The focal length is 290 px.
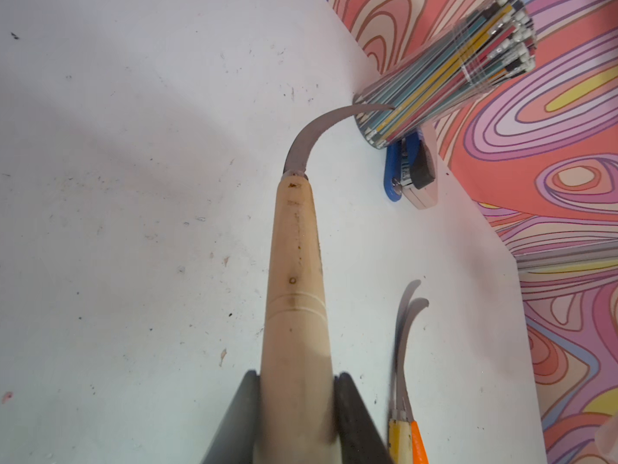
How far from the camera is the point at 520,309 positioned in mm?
755

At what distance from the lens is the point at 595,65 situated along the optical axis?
470 mm

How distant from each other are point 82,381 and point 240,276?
109 millimetres

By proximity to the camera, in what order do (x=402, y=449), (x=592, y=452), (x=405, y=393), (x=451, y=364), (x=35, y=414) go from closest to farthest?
(x=35, y=414)
(x=402, y=449)
(x=405, y=393)
(x=451, y=364)
(x=592, y=452)

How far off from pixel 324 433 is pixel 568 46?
2.057 feet

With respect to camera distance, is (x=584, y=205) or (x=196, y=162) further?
(x=584, y=205)

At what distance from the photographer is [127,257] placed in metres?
0.172

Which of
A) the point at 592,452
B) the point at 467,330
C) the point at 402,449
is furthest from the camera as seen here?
the point at 592,452

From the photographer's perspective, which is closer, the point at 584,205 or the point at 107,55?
the point at 107,55

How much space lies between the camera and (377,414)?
11.88 inches

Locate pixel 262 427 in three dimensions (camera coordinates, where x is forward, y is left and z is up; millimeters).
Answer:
(69, 11, -43)

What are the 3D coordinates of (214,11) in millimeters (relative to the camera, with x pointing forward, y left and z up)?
(265, 90, 197)

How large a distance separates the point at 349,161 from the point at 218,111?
0.595ft

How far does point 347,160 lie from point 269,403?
1.062 feet

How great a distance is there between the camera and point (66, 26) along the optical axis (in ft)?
0.568

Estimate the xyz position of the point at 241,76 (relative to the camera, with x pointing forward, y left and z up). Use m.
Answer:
(0.270, 0.065, 0.140)

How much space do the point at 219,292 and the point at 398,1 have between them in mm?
478

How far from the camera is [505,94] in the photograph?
529 mm

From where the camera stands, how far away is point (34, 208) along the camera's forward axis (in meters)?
0.146

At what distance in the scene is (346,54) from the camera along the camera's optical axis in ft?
1.394

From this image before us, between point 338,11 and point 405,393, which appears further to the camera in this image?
point 338,11

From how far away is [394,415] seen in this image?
1.021 ft

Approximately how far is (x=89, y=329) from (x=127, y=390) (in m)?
0.038
